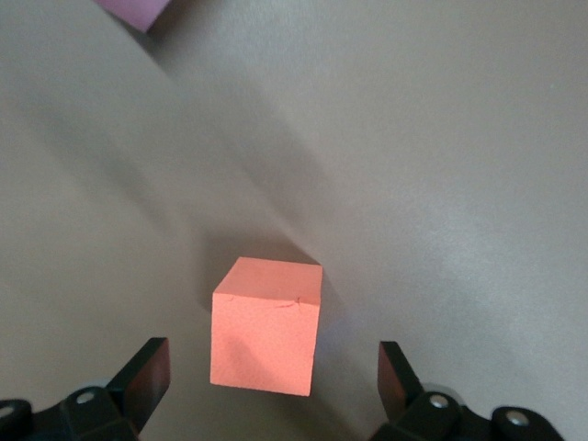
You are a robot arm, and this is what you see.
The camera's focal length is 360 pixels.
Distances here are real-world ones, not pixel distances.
The segment joining the point at (111,353) and the point at (65,194) has a length of 12.9 cm.
Relative to the camera, the point at (111,353) sits at a depth of 28.2 cm.
Seen from the camera, the point at (514,221) lies at a depth of 23.3 cm.
Of the point at (224,406) and the point at (472,130), the lower depth value goes to the point at (472,130).
The point at (65,194) has a depth from the camera of 25.2 cm.
